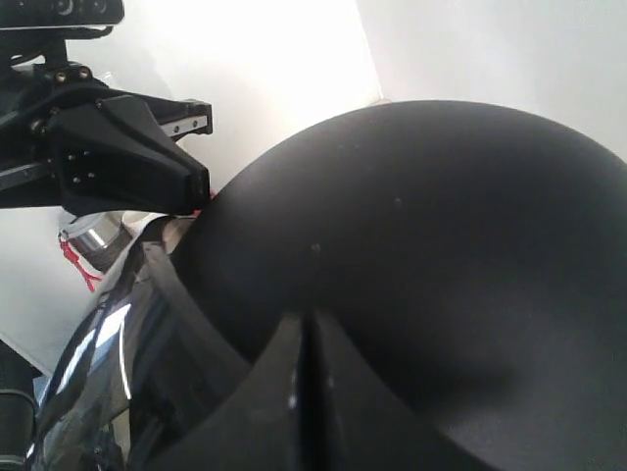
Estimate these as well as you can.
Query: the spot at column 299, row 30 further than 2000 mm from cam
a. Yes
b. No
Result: b
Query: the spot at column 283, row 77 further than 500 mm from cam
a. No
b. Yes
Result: b
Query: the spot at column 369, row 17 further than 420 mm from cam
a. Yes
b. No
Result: a
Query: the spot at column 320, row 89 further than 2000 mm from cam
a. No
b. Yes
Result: a
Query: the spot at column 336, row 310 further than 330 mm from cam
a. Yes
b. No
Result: b
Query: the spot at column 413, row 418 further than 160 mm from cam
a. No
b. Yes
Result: a
